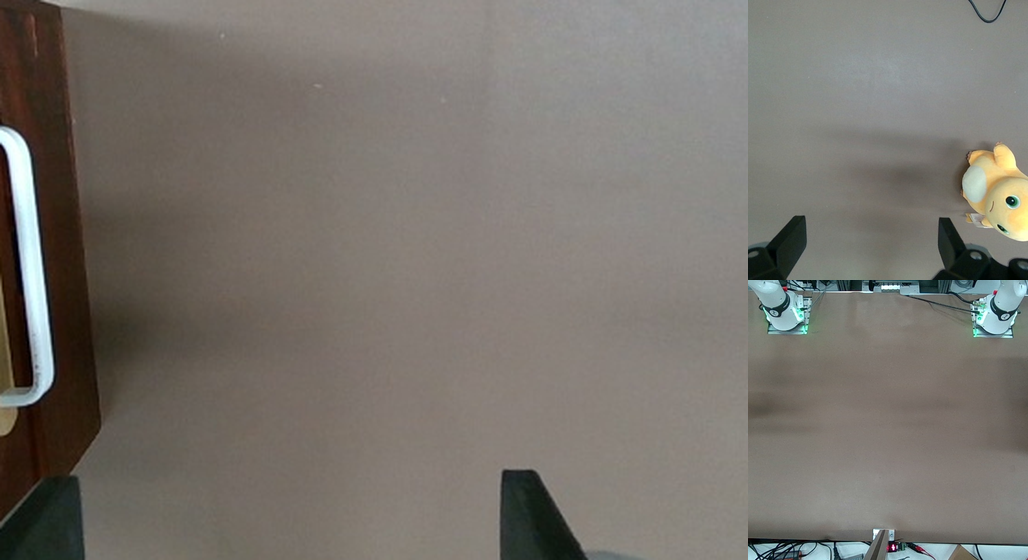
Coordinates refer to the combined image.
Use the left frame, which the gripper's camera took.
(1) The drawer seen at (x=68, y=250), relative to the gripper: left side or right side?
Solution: Left
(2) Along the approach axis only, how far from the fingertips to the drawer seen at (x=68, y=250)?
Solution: Roughly 37.9 centimetres
